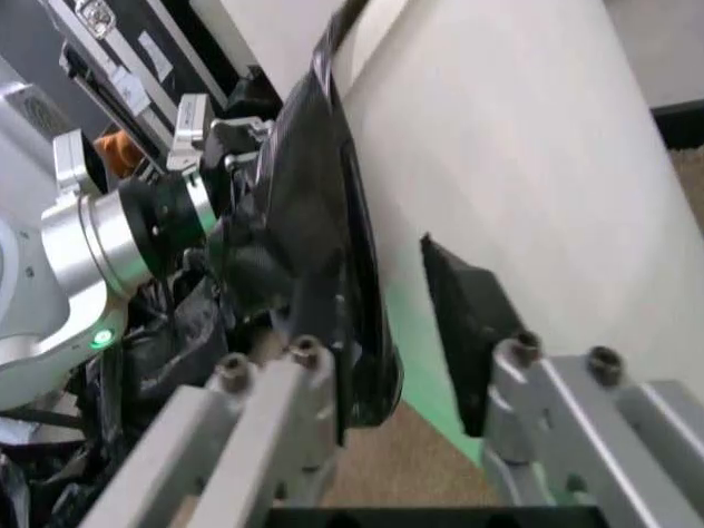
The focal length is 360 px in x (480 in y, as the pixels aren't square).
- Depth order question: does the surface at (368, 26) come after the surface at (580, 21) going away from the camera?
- No
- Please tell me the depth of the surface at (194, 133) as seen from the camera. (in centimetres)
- 31.7 cm
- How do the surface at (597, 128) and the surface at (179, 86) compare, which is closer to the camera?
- The surface at (597, 128)
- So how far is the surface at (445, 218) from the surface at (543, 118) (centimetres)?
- 5.0 cm
